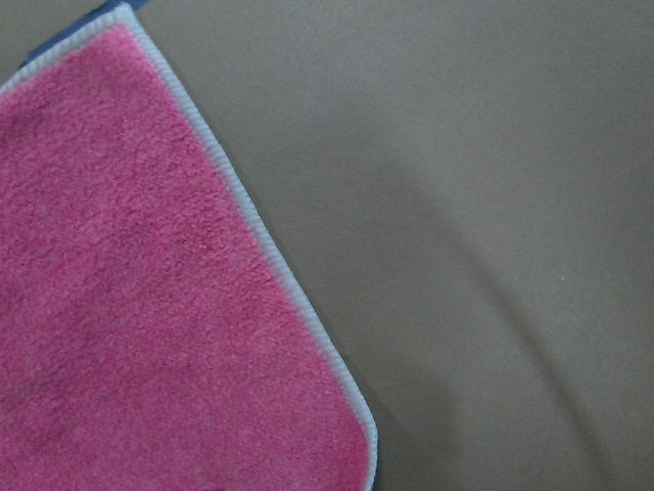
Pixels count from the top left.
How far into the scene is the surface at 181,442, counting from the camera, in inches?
It's about 7.4 in away.
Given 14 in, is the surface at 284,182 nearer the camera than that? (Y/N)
Y
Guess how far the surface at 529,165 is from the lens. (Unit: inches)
Around 7.3 in.
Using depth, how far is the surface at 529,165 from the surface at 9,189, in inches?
Close to 8.2 in.
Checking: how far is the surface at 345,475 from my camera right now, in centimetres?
Roughly 18.4 cm.
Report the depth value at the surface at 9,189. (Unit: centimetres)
Depth: 19.2 cm.
